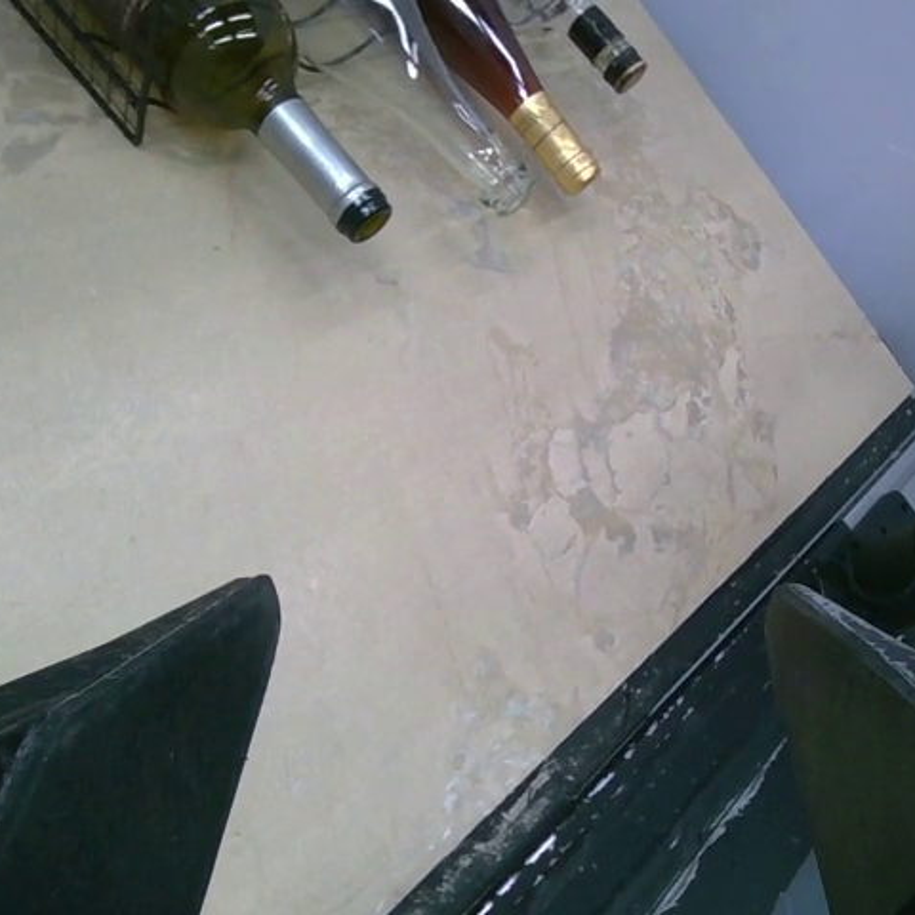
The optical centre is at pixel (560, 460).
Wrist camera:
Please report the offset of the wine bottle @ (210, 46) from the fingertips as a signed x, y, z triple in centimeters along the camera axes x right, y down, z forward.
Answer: (-15.5, -21.6, 22.9)
